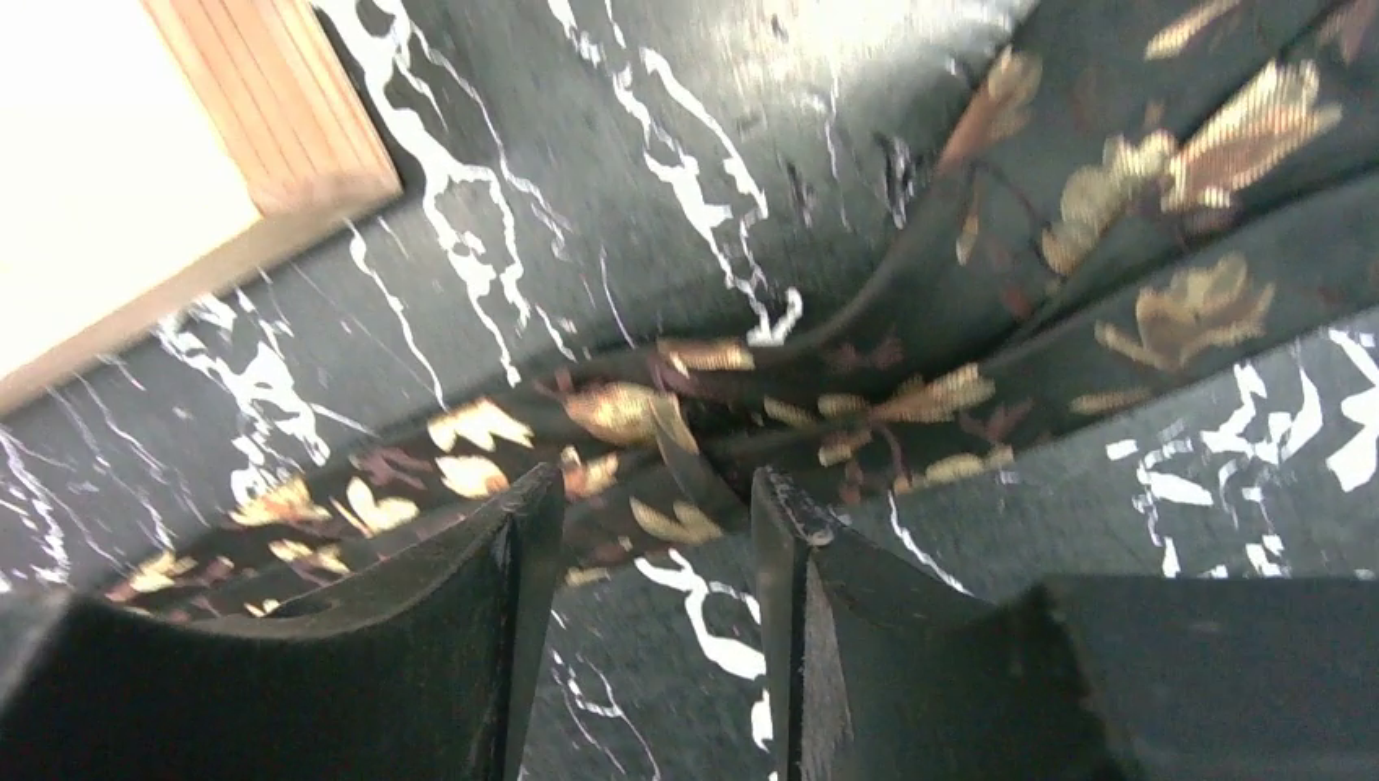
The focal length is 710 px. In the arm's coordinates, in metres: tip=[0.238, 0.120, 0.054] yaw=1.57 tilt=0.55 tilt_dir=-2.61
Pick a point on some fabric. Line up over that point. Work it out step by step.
Fabric: at (1137, 236)
Going straight down, the gripper lands at: (702, 409)
Gap right in the image: about 0.091 m
Gap up in the image: about 0.049 m
Image right, in the arm's axes = (cos(yaw), sin(yaw)) = (cos(1.57), sin(1.57)) = (0.001, 1.000)
Image up, in the arm's axes = (-sin(yaw), cos(yaw)) = (-1.000, 0.001)
Move = gap right * image right + gap up * image up = 0.091 * (0.001, 1.000) + 0.049 * (-1.000, 0.001) = (-0.049, 0.091) m
New position = tip + move = (0.238, 0.120) + (-0.049, 0.091) = (0.189, 0.211) m
Distance to move = sqrt((-0.049)^2 + 0.091^2) = 0.103 m
Lined up before moving (within 0.02 m)? 0.103 >= 0.02, so no
